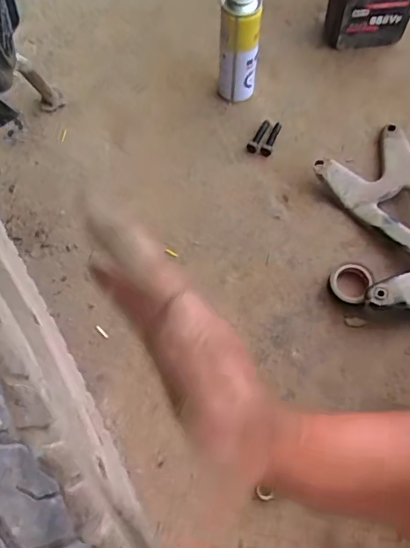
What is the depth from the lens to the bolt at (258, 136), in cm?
73.0
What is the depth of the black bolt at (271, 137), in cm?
72.6
